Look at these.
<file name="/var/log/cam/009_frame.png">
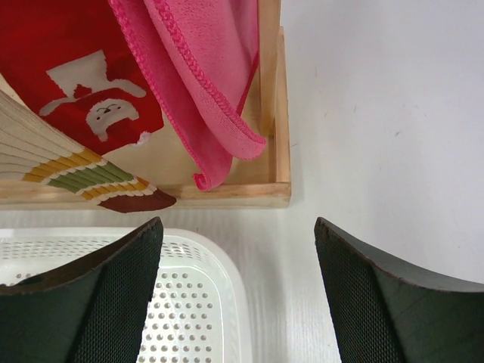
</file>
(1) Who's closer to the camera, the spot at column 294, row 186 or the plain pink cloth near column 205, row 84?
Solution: the plain pink cloth near column 205, row 84
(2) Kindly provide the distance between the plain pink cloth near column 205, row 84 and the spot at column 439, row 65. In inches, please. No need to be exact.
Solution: 16 inches
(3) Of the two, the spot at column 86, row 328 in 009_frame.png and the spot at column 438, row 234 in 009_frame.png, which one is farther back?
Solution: the spot at column 438, row 234 in 009_frame.png
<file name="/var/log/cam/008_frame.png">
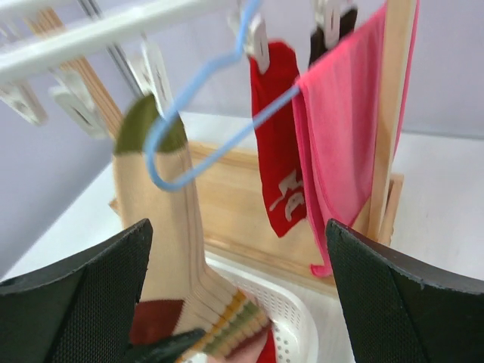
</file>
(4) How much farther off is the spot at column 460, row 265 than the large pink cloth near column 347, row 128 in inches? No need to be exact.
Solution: 7 inches
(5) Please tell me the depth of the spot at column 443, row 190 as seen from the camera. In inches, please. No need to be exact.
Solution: 21 inches
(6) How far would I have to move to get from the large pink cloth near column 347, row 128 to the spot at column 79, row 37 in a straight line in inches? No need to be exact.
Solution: 9 inches
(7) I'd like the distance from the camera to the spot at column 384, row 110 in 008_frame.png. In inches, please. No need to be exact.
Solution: 11 inches
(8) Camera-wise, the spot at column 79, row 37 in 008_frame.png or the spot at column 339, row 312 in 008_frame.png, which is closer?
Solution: the spot at column 79, row 37 in 008_frame.png
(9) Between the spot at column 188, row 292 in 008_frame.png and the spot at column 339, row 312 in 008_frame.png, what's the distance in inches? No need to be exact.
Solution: 12 inches
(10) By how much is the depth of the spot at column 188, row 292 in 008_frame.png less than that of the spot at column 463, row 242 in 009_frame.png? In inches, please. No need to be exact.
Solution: 3 inches
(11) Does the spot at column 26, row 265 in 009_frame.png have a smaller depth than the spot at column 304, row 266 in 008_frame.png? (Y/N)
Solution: Y
